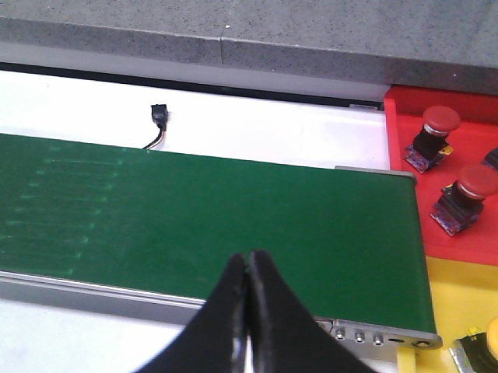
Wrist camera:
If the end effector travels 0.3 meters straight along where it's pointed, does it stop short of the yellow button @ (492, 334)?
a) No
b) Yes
a) No
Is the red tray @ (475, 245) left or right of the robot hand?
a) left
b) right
b) right
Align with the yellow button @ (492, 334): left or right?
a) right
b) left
a) right
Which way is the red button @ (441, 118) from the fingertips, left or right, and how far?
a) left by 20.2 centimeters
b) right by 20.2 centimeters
b) right by 20.2 centimeters
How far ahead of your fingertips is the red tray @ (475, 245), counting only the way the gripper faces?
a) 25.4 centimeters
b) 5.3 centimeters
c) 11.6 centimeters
a) 25.4 centimeters
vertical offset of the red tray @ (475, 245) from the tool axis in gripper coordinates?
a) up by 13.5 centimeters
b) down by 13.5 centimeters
b) down by 13.5 centimeters
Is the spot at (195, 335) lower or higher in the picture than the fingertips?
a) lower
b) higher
a) lower
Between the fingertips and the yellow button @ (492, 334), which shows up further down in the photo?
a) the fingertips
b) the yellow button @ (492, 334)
b) the yellow button @ (492, 334)
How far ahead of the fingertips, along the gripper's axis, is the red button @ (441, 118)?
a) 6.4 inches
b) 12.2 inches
b) 12.2 inches
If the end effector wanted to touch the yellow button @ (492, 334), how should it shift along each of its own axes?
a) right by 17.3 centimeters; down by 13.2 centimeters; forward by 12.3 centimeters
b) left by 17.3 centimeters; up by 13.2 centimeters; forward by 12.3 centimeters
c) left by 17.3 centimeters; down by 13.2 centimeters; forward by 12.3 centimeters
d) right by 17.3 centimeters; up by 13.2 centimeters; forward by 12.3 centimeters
a) right by 17.3 centimeters; down by 13.2 centimeters; forward by 12.3 centimeters
